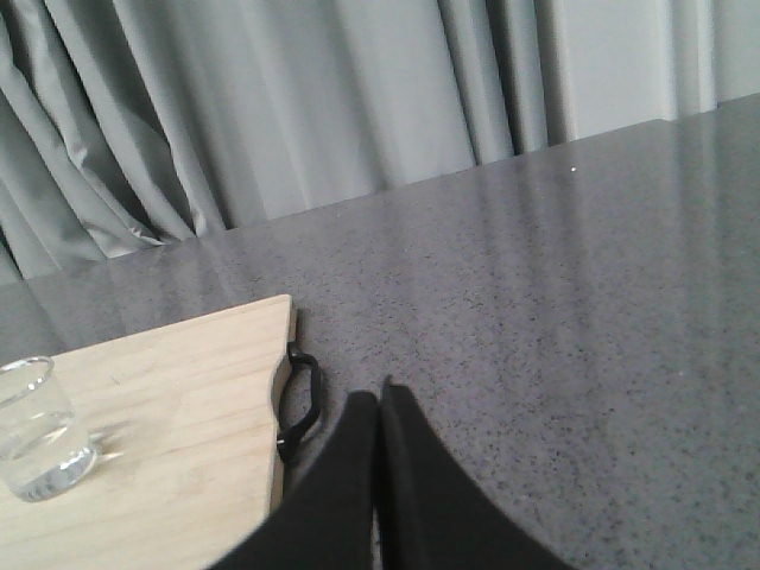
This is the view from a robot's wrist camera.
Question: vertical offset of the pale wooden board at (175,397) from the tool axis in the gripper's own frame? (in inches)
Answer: 5.2 inches down

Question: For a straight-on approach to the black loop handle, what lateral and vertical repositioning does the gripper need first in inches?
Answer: 1.9 inches to the left, then 4.8 inches down

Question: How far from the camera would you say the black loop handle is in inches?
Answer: approx. 12.2 inches

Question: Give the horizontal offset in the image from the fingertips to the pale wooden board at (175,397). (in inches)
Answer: 5.1 inches to the left

